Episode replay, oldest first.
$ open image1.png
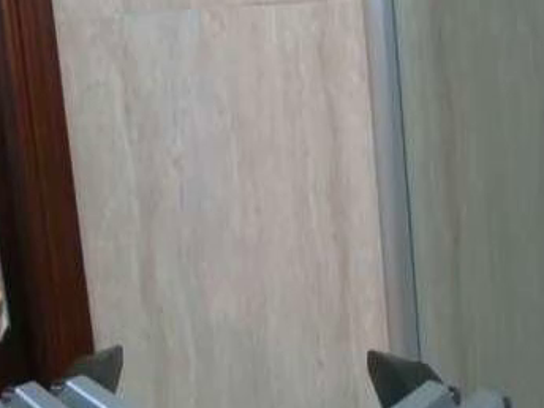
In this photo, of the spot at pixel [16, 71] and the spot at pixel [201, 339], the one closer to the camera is the spot at pixel [16, 71].
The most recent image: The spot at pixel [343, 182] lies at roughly 87.6 centimeters from the camera.
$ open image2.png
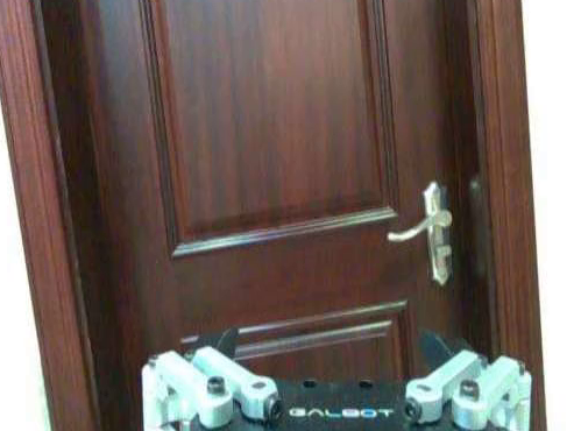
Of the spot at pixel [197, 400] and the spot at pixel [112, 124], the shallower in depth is the spot at pixel [197, 400].
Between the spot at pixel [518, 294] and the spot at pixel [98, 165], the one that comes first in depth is the spot at pixel [518, 294].
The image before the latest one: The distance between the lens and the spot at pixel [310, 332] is 85.3 centimeters.
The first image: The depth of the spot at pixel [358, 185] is 88.9 centimeters.
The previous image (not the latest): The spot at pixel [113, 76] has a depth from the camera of 69.3 centimeters.
